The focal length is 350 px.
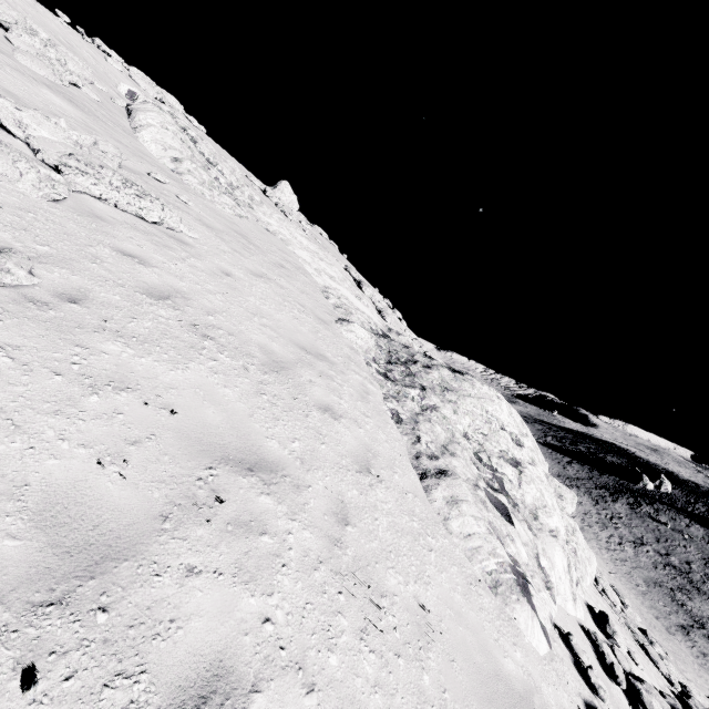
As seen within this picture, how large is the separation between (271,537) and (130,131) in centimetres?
1566

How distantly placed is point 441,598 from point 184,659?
139 inches

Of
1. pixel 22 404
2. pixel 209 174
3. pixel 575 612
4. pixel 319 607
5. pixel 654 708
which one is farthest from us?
pixel 209 174

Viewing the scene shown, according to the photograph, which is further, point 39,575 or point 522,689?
point 522,689

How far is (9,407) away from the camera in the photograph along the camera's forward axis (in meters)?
2.86

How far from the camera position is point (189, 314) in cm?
581

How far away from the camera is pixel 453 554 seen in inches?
229

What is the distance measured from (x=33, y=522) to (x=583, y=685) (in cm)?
836

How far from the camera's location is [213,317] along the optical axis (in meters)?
6.24

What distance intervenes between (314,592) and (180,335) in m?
3.77

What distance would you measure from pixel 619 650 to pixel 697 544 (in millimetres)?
53684

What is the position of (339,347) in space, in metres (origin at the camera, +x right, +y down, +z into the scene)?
(-0.40, -0.19, 9.57)

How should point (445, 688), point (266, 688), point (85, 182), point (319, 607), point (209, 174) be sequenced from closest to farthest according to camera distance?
point (266, 688) < point (319, 607) < point (445, 688) < point (85, 182) < point (209, 174)

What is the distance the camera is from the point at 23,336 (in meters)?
3.46

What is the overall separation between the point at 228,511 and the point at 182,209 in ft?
29.8

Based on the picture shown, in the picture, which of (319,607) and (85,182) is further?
(85,182)

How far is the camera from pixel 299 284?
39.7 feet

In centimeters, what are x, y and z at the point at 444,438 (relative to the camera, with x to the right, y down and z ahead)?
(227, 211, 893)

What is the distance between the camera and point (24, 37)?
11.3 m

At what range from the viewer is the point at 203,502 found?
130 inches

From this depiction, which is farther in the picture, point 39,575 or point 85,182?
point 85,182

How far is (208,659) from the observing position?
2406mm

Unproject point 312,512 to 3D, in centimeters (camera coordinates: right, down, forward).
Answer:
(-49, 185, 415)
